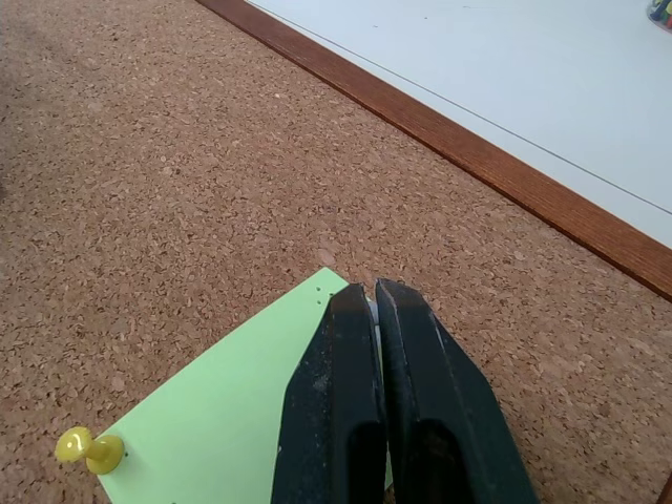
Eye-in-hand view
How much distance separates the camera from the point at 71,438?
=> 8.2 centimetres
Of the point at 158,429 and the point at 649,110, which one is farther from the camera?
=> the point at 649,110
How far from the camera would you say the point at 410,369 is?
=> 6.7 centimetres
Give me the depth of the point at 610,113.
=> 19.5 centimetres
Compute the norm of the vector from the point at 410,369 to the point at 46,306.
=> 10.3 centimetres
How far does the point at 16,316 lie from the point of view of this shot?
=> 11.1 centimetres
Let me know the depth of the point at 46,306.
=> 11.3 centimetres
